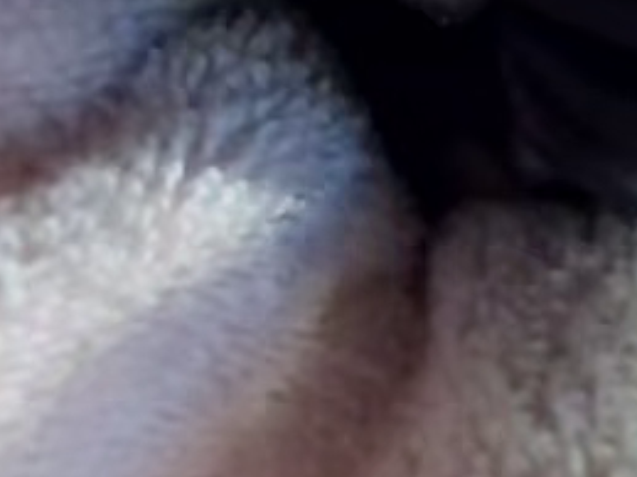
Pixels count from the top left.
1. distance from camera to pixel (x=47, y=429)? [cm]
7.8 cm.
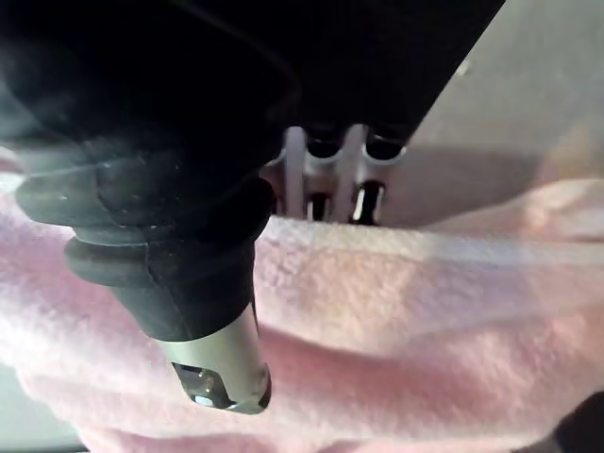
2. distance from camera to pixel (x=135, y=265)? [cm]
6.0 cm.
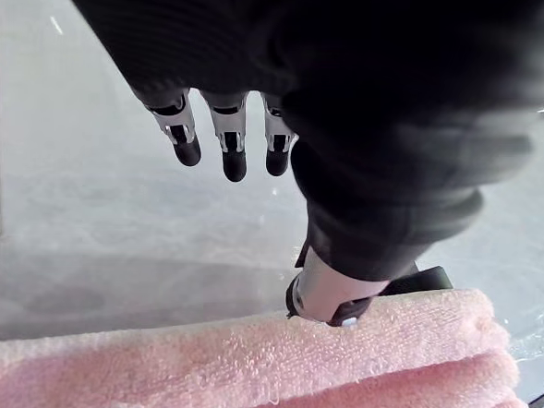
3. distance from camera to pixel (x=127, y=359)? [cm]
10.9 cm.
